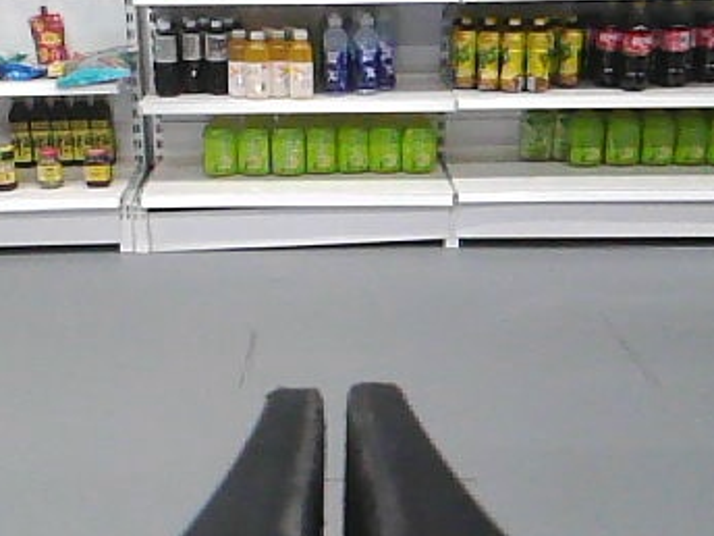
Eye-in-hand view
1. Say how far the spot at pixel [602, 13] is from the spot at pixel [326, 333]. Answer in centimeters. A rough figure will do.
132 cm.
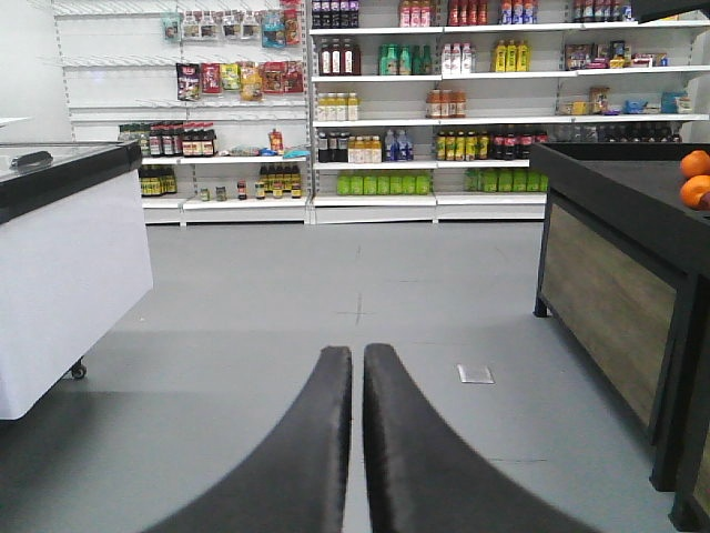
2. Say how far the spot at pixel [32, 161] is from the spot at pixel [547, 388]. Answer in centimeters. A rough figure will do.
169 cm.
